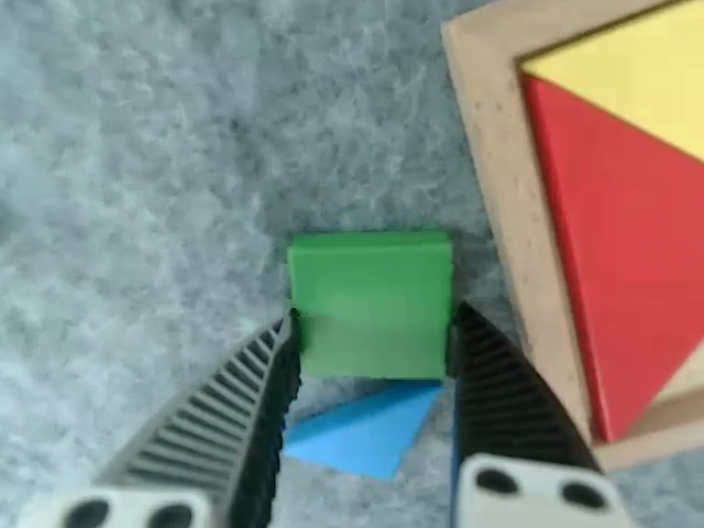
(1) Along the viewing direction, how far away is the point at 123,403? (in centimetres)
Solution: Approximately 12.5 cm
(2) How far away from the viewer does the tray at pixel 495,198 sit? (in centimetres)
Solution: Approximately 9.8 cm
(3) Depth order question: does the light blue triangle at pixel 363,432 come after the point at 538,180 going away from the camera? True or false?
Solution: True
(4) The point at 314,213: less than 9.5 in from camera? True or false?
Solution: True
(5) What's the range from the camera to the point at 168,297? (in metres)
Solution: Approximately 0.112 m
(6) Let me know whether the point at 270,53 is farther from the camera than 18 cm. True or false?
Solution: False
